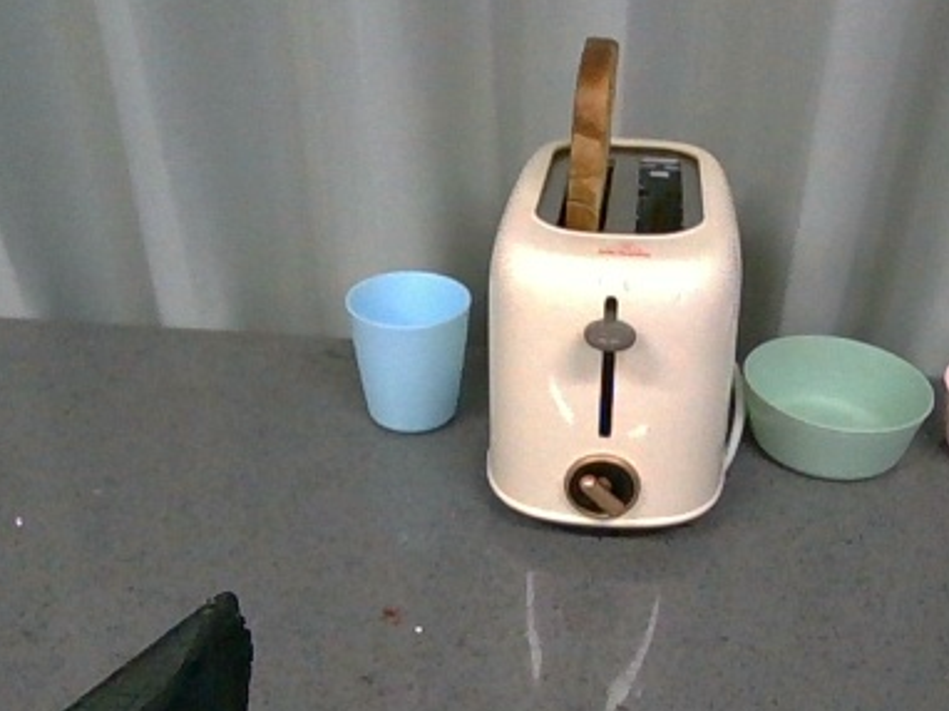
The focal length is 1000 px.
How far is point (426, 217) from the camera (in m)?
0.692
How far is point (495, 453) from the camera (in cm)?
55.1
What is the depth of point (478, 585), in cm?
52.2
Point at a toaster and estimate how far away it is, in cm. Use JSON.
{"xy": [612, 321], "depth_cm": 47.0}
